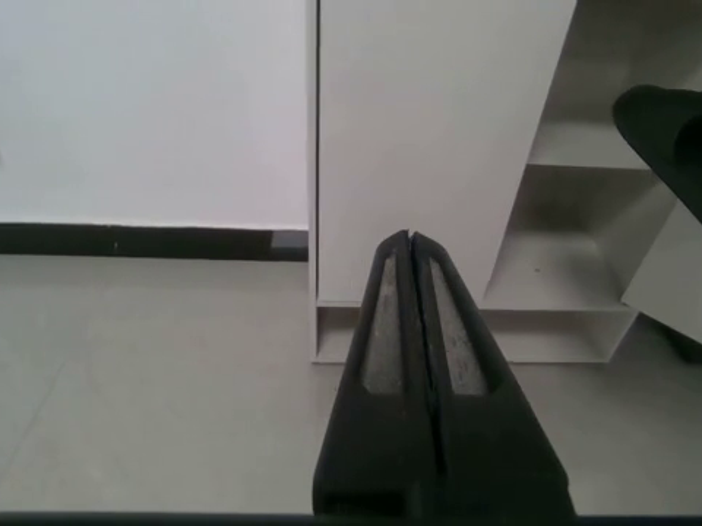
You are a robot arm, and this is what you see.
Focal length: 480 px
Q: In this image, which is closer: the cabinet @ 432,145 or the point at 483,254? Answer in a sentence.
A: Of the two, the cabinet @ 432,145 and the point at 483,254, the one nearest the camera is the cabinet @ 432,145.
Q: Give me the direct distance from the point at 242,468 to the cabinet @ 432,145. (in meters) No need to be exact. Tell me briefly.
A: Straight-line distance, the point at 242,468 to the cabinet @ 432,145: 0.41 meters.
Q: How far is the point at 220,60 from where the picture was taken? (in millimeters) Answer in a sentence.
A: The z-distance from the camera to the point at 220,60 is 625 millimeters.
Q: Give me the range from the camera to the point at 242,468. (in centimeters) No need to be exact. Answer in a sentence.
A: Looking through the camera, the point at 242,468 is about 54 centimeters away.
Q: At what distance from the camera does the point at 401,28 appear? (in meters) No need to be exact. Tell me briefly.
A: The depth of the point at 401,28 is 0.39 meters.
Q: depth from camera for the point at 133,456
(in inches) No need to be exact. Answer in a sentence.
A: In this image, the depth of the point at 133,456 is roughly 22 inches.
